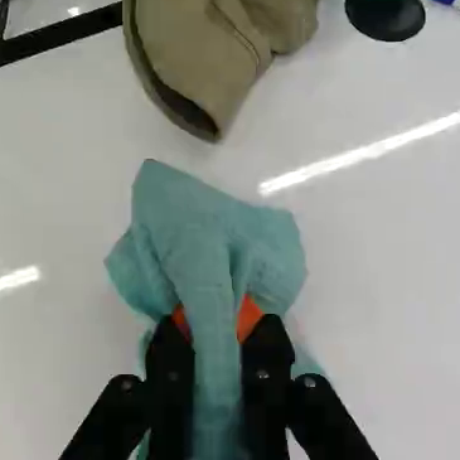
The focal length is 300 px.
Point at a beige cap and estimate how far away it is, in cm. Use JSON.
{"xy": [211, 6], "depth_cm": 29.8}
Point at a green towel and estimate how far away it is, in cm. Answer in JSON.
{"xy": [199, 248], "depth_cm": 12.3}
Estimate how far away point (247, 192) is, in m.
0.282
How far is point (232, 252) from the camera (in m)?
0.133
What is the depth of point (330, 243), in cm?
26.9
